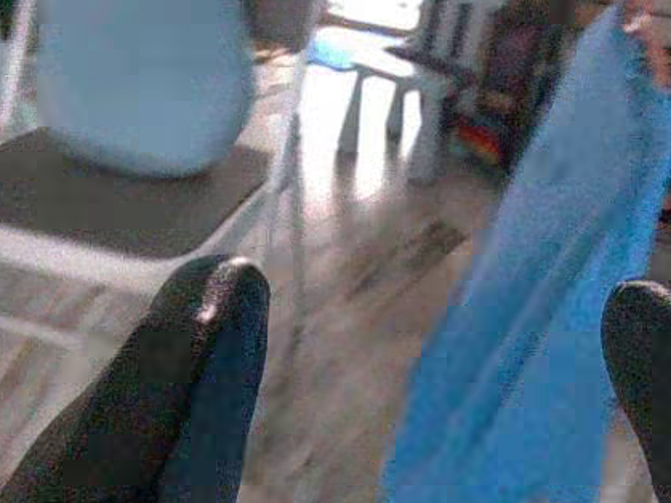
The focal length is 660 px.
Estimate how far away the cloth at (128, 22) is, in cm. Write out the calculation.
Real size ≈ 25.3 cm
Opposite edges: (43, 24), (245, 21)
Size in the image = √((245 - 43)² + (24 - 21)²) = 202 px
Distance = focal length × real size / size in the image = 660 × 25.3 / 202 = 82.7 cm
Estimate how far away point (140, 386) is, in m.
0.066
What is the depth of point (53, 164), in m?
0.845
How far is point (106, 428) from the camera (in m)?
0.062
